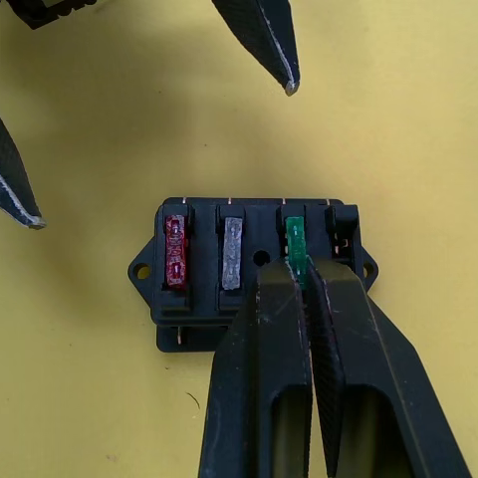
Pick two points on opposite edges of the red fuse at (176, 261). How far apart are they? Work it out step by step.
True size ~ 2.2 cm
Edge pixels: (176, 215), (176, 289)
Size in pixels = 289 - 215 = 74 px
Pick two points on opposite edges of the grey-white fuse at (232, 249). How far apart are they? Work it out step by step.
True size ~ 2.2 cm
Edge pixels: (231, 290), (233, 217)
Size in pixels = sqrt((233 - 231)**2 + (290 - 217)**2) = 73 px
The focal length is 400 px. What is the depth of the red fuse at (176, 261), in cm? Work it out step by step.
Distance from the camera = focal length * true size / size in pixels = 400 * 2.2 / 74 = 11.9 cm
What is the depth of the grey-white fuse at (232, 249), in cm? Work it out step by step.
Distance from the camera = focal length * true size / size in pixels = 400 * 2.2 / 73 = 12.1 cm
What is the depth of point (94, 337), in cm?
12.7
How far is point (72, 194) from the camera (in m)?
0.136
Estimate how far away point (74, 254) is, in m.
0.132
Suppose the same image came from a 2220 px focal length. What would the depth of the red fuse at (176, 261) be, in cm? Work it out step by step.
Distance from the camera = focal length * true size / size in pixels = 2220 * 2.2 / 74 = 66.0 cm
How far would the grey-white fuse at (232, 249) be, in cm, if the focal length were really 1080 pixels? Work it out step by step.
Distance from the camera = focal length * true size / size in pixels = 1080 * 2.2 / 73 = 32.5 cm
